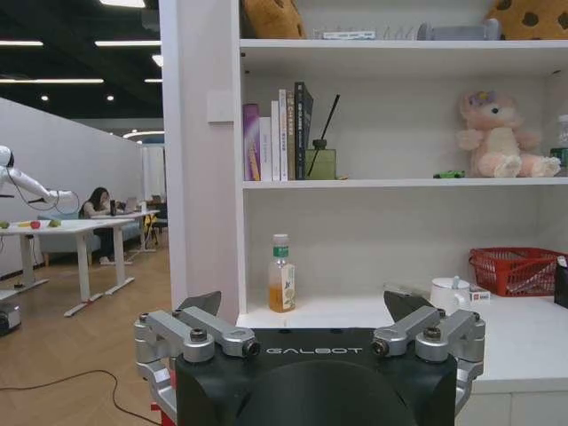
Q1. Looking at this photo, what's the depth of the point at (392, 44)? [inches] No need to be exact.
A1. 34 in

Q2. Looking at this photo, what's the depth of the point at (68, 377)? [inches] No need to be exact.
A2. 79 in

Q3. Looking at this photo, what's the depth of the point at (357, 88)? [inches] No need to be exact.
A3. 43 in

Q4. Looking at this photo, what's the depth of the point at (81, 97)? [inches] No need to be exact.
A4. 244 in

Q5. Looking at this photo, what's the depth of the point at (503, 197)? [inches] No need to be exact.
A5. 45 in

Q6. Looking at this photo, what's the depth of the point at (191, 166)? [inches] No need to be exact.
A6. 44 in

